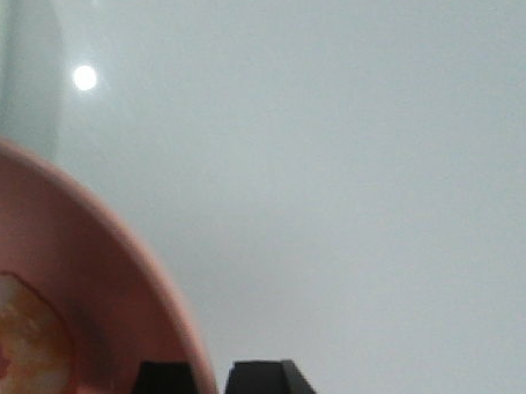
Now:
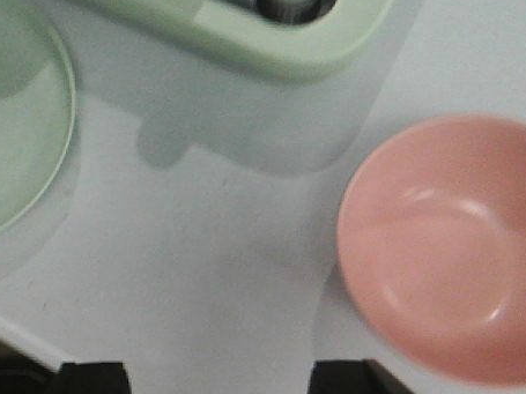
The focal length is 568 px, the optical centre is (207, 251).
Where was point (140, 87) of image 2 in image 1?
out of view
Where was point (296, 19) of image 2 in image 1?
out of view
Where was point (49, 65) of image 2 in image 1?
out of view
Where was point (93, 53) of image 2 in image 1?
out of view
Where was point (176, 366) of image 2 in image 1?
out of view
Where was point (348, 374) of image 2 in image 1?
on the gripper
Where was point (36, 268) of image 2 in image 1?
out of view
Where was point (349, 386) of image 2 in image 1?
on the gripper
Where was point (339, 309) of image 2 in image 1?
out of view
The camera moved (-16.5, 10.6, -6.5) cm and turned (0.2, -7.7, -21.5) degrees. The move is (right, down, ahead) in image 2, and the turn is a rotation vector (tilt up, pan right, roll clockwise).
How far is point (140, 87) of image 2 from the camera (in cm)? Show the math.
Match in image 1: out of view, so can't triangulate
Depth by eye ~ 34.9 cm
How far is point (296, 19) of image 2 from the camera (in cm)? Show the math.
Match in image 1: out of view, so can't triangulate
Depth by eye ~ 28.8 cm
